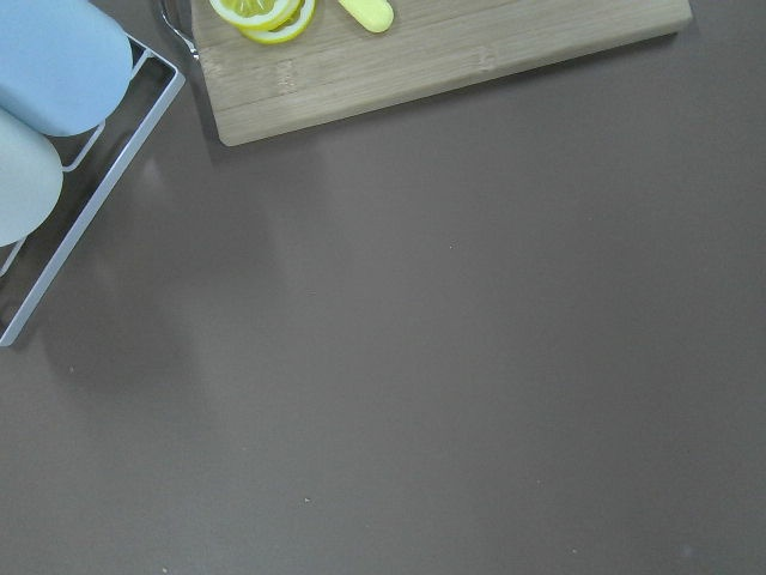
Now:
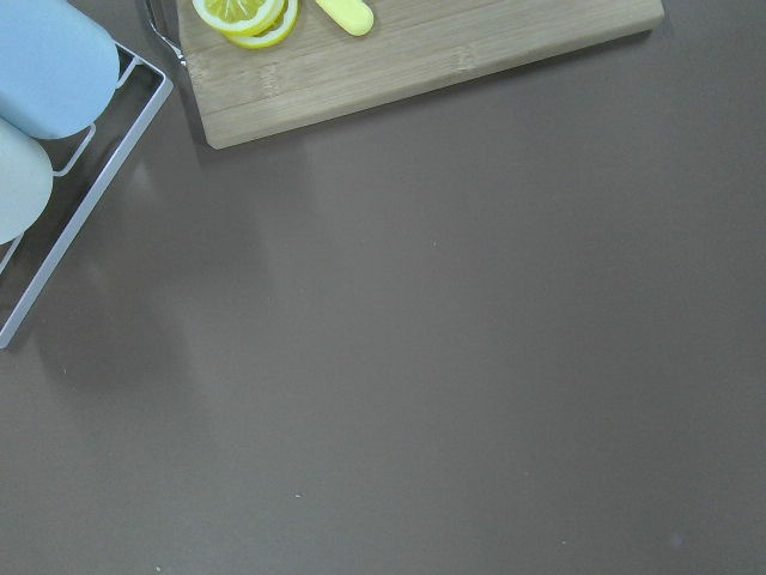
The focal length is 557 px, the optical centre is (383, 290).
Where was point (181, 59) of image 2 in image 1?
[194, 53]
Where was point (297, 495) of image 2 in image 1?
[306, 499]
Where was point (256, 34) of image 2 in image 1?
[272, 28]
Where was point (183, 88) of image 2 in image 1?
[195, 82]
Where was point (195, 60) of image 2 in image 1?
[209, 54]
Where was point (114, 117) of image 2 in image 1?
[124, 111]
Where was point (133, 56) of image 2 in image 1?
[144, 49]
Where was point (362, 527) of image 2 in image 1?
[370, 533]
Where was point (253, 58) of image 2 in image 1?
[268, 53]
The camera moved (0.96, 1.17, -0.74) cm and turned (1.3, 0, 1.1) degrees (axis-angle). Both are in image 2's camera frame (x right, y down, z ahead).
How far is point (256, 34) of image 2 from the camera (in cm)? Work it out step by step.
In image 1: (272, 28)
Lens distortion: small
Corrected for the turn = (272, 28) rotated by (-1.3, 0, -1.1) degrees = (268, 45)
Shift in x = 268 − 256 = 12 px
Pixels from centre = 268 − 383 = -115 px
Depth = (focal length × move right − pixels from centre × move ahead) ÷ shift = (557 × 0.96 − (-115) × (-0.74)) ÷ 12 = (534.72 − 85.1) ÷ 12 = 449.62 ÷ 12 = 37.5 cm
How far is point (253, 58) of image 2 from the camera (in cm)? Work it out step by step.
In image 1: (268, 53)
Lens distortion: small
Corrected for the turn = (268, 53) rotated by (-1.3, 0, -1.1) degrees = (265, 70)
Shift in x = 265 − 253 = 12 px
Pixels from centre = 265 − 383 = -118 px
Depth = (focal length × move right − pixels from centre × move ahead) ÷ shift = (557 × 0.96 − (-118) × (-0.74)) ÷ 12 = (534.72 − 87.32) ÷ 12 = 447.4 ÷ 12 = 37.3 cm
